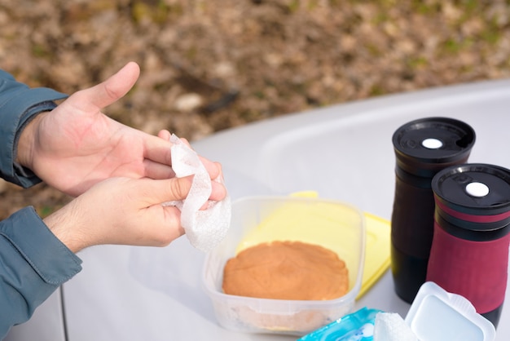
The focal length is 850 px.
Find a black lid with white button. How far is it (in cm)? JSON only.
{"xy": [432, 144], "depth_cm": 78.7}
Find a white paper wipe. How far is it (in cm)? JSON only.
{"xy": [195, 199], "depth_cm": 82.4}
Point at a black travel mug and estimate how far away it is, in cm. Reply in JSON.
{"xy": [417, 192], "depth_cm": 78.7}
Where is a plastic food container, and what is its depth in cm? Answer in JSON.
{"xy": [286, 228], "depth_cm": 96.3}
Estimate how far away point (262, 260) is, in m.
0.870
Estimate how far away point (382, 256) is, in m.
0.909
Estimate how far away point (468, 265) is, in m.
0.747
